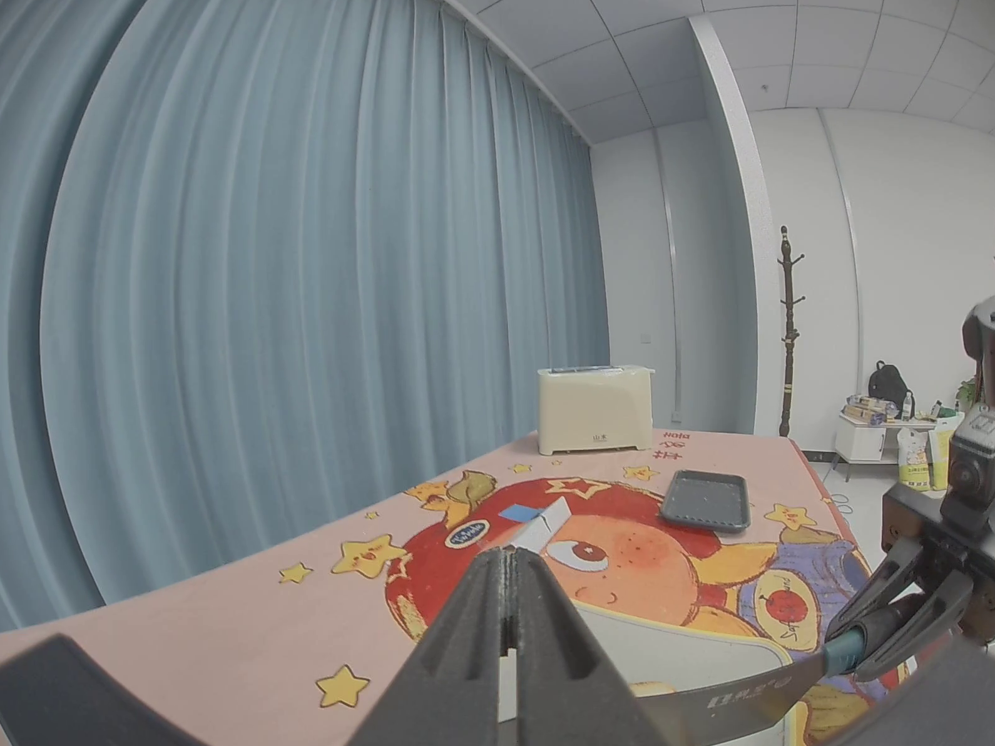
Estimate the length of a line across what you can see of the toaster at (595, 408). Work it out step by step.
True size: about 21.9 cm
Edges: (539, 411), (651, 407)
Size in the image = sqrt((651 - 539)^2 + (411 - 407)^2) = 112 px
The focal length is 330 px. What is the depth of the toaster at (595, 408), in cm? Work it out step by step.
Depth = focal length * true size / size in the image = 330 * 21.9 / 112 = 64.5 cm
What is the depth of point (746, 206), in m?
1.19
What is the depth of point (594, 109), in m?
2.06
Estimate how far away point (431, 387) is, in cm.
121.0
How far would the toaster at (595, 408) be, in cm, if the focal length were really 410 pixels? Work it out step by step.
Depth = focal length * true size / size in the image = 410 * 21.9 / 112 = 80.2 cm
